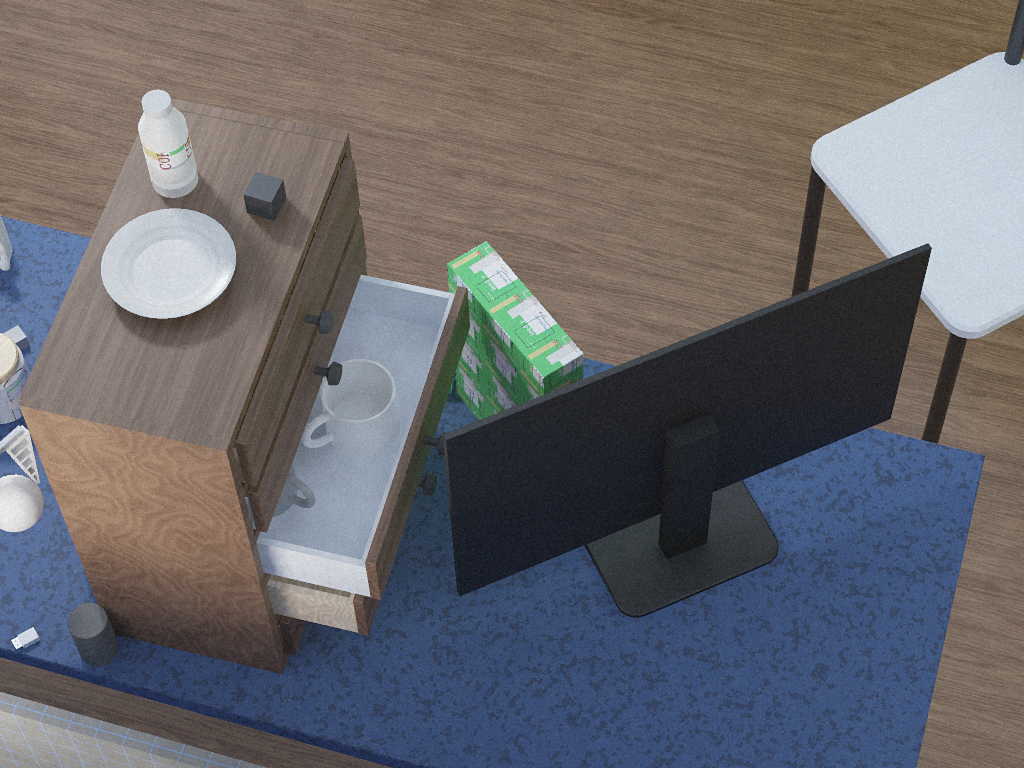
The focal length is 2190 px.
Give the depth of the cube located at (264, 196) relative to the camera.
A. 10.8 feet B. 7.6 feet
B.
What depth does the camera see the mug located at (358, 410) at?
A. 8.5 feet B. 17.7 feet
A.
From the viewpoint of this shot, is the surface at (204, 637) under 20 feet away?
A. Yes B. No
A.
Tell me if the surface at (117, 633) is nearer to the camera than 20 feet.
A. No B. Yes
B.
